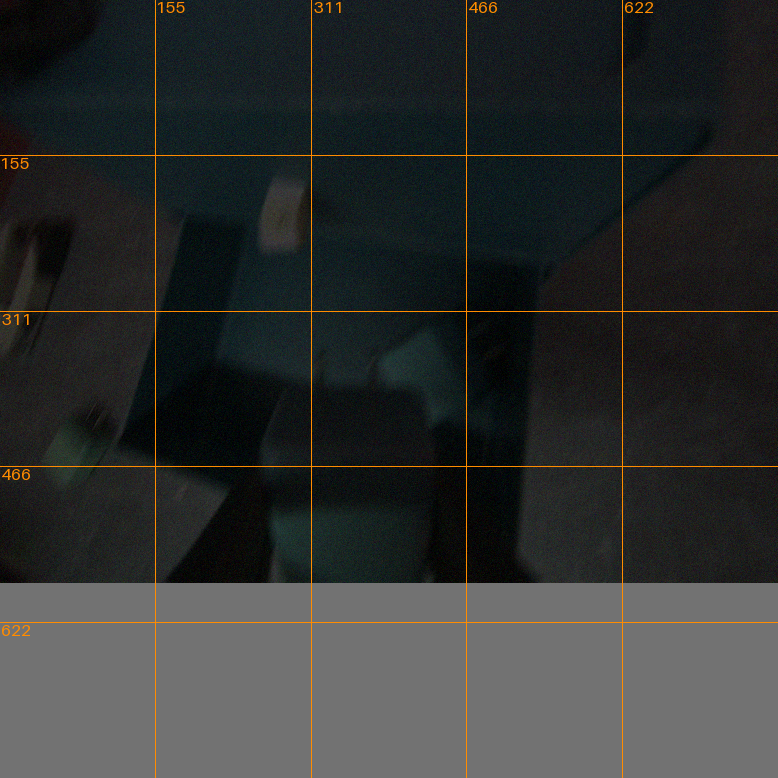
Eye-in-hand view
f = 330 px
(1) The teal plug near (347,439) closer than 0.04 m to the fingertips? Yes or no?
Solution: Yes.
